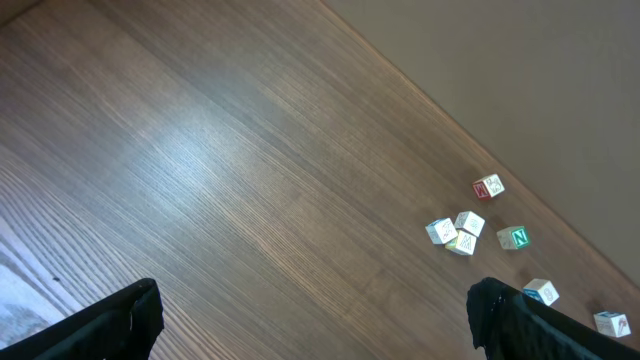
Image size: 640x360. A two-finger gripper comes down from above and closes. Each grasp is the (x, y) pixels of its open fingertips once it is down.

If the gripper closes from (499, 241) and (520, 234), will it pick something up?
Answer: Yes

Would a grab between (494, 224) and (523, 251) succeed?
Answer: Yes

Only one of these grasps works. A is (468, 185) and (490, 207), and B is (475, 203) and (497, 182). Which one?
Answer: B

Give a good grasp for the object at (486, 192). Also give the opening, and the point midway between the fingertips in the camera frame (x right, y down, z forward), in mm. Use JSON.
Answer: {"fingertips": [[473, 168], [494, 208]], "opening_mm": 76, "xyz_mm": [275, 13, 547]}

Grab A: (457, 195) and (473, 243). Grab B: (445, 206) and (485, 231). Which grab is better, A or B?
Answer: B

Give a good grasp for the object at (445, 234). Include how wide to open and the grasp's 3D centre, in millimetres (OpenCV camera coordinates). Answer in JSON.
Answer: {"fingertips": [[447, 214], [456, 261]], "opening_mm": 75, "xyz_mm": [208, 91, 514]}

